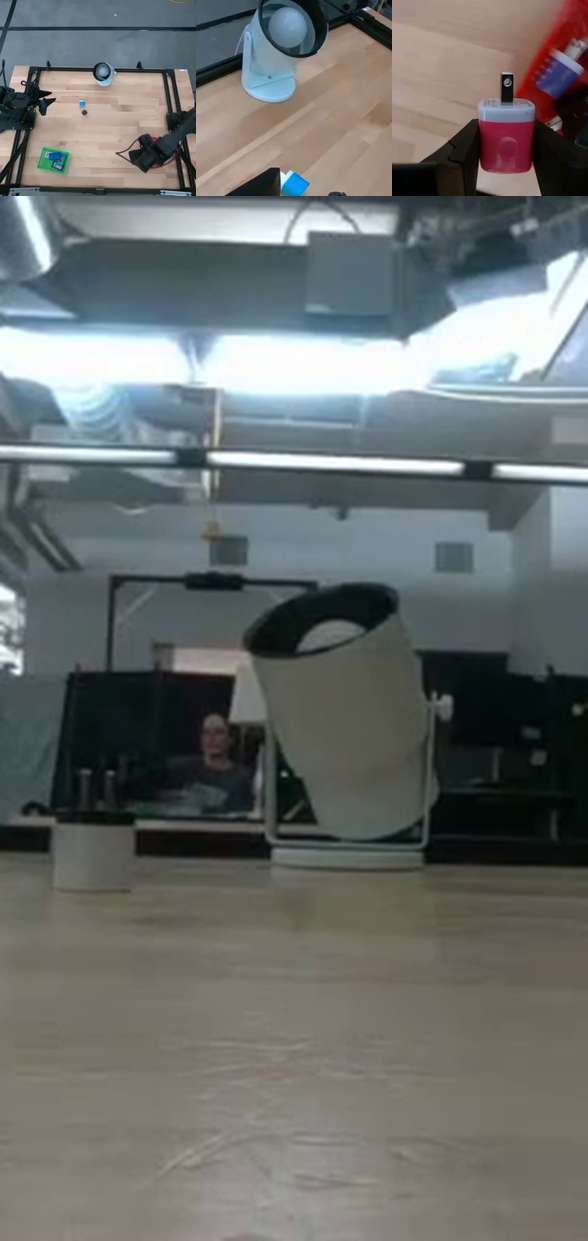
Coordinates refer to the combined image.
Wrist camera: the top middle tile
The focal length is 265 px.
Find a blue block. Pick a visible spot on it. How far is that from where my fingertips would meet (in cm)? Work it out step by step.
Where the fingertips would meet: pixel (337, 179), depth ≈ 11.0 cm
Blue block: pixel (295, 186), depth ≈ 36.2 cm
Ahead = object depth - fingertip depth = 36.2 - 11.0 = 25.2 cm
Right of the fingertips ≈ -3.4 cm
Down from the fingertips ≈ 5.4 cm
Straight-line distance = sqrt(ahead^2 + right^2 + down^2) = sqrt(25.2^2 + (-3.4)^2 + 5.4^2) = 26.0 cm
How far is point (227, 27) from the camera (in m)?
2.14
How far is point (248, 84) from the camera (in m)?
0.48
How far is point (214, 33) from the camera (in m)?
2.04
